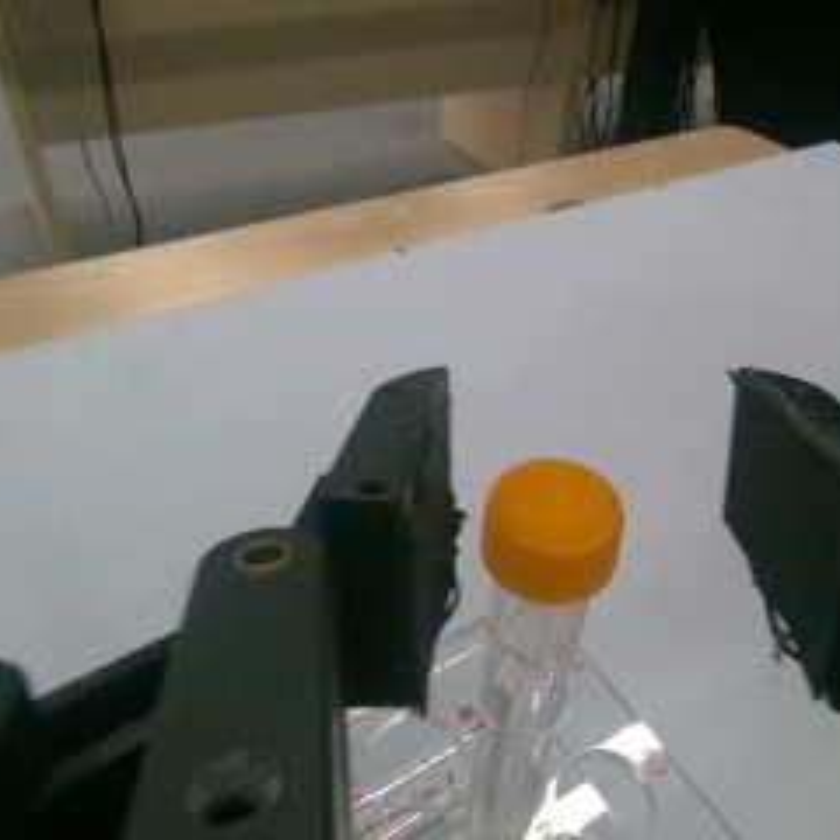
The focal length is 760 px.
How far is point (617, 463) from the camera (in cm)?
30.1
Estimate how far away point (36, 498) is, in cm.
26.1
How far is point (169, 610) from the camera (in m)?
0.23
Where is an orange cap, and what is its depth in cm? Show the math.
Position in the image: (554, 516)
Endpoints: (553, 460), (553, 603)
Apparent size = 603 - 460 = 143 px
True size ≈ 2.2 cm
Depth = focal length × true size / apparent size = 760 × 2.2 / 143 = 11.7 cm
